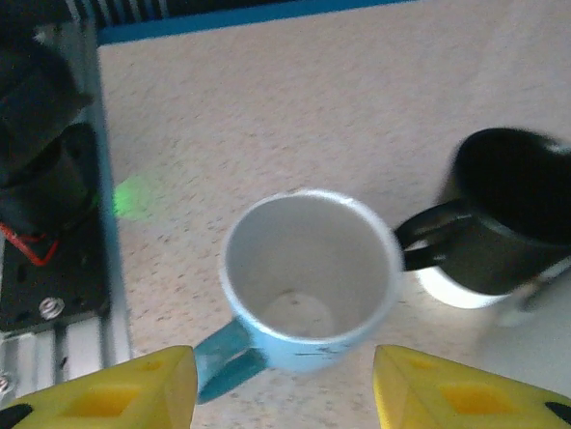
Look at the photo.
Can you tell how far the light blue mug @ (309, 278) is from the camera? I need it in millimeters.
253 mm

Can you tell how far the point at (101, 7) is from the camera? I need it in millimeters.
477 mm

In terms of distance from the camera, by what margin does the point at (279, 38) exceed the point at (421, 250)? I need it in millimeters.
225 mm

What's the distance from my viewpoint to the point at (278, 75)? I need it in millimeters.
429 mm

Is the distance from the camera to the point at (547, 172) greater than the distance to the point at (545, 94)? (Y/N)
N

Estimate the true distance between the point at (547, 172) and the light blue mug @ (309, 278). I need it in millimeters.
166 mm

What's the range from the camera to the point at (337, 140)? I need it in millimeters.
370 mm

